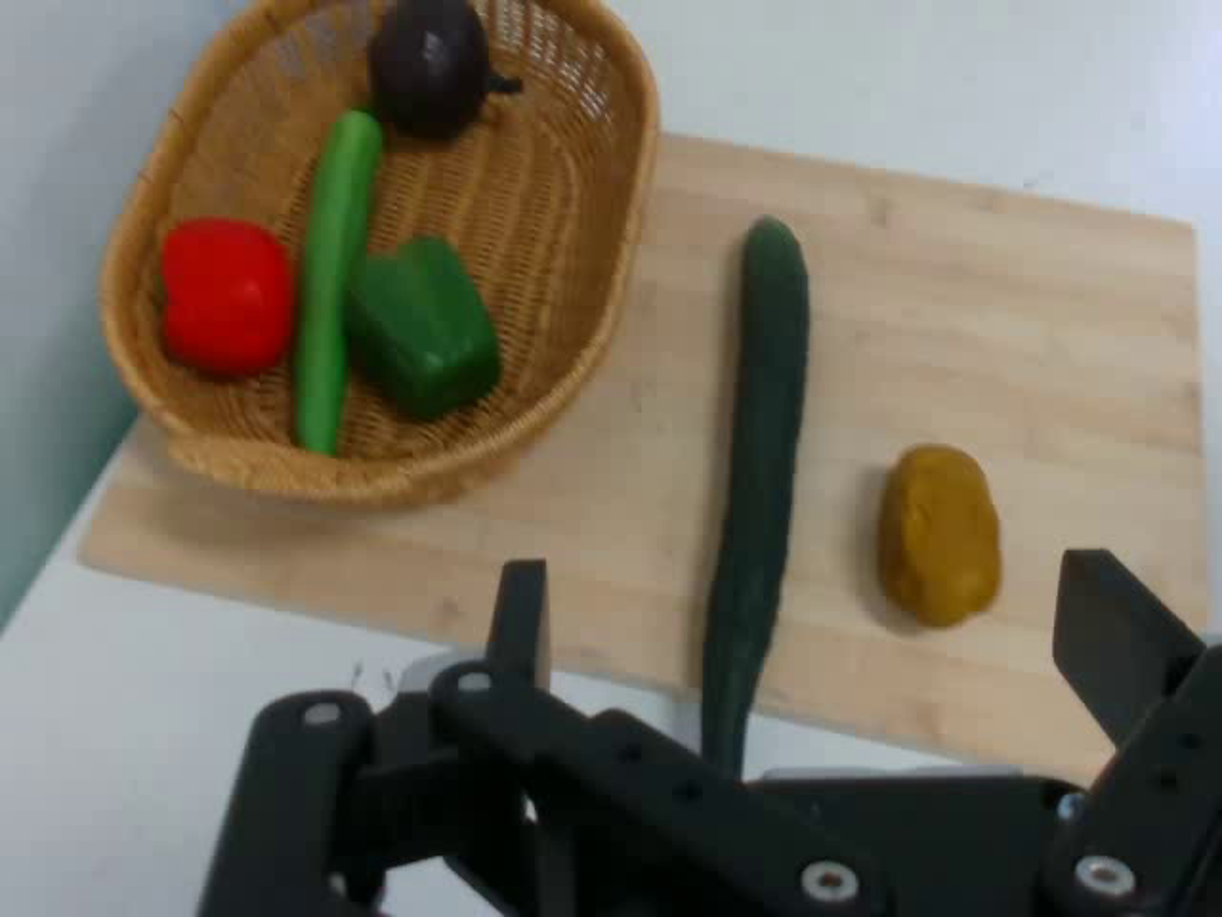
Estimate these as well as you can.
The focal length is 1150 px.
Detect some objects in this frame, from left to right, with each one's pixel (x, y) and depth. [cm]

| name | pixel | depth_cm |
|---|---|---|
| long green vegetable | [350, 159] | 67.3 |
| purple eggplant | [432, 73] | 66.1 |
| brown wicker basket | [541, 199] | 69.9 |
| dark green cucumber | [774, 327] | 61.6 |
| yellow potato | [940, 554] | 54.1 |
| wooden cutting board | [1047, 341] | 66.3 |

